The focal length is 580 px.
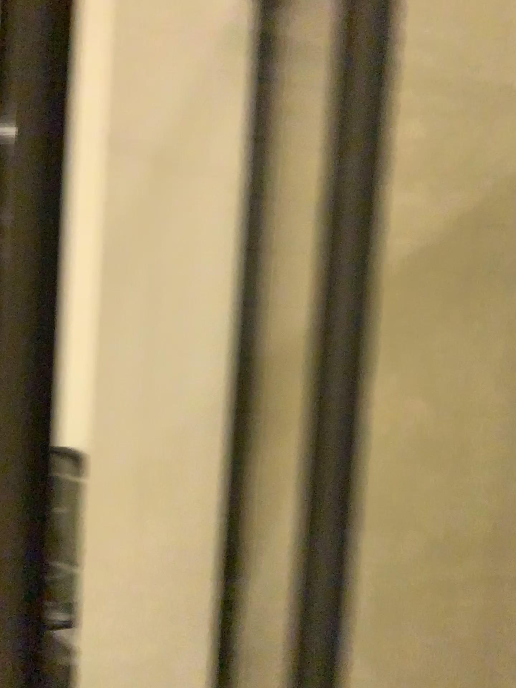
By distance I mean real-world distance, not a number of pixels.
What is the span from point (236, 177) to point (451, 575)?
93cm

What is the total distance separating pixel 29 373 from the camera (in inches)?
27.9

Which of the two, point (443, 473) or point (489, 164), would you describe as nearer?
point (489, 164)

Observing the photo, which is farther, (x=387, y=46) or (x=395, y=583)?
(x=395, y=583)

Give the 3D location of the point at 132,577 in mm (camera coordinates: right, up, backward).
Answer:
(-351, -649, -1585)

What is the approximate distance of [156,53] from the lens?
58.9 inches

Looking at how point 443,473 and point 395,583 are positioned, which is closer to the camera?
point 443,473

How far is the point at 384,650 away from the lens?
96 centimetres

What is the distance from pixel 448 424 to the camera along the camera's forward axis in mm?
828

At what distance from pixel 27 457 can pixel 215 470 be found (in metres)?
0.68

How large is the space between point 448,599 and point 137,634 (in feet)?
3.01

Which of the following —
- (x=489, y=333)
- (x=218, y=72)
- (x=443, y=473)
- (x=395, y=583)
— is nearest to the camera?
(x=489, y=333)

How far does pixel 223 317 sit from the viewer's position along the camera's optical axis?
1.34m

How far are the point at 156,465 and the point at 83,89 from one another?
1614mm

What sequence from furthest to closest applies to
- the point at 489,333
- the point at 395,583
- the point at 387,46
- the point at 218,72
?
the point at 218,72, the point at 395,583, the point at 489,333, the point at 387,46

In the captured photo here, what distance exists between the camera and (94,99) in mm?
2275

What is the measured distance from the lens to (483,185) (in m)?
0.81

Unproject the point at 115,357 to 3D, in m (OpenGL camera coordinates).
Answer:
(-0.38, -0.04, -1.51)

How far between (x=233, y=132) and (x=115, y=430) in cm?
81

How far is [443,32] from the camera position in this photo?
2.54ft

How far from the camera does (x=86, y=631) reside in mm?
1621

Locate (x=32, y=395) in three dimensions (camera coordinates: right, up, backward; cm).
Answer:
(-28, -7, -71)

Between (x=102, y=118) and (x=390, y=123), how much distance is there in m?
1.83
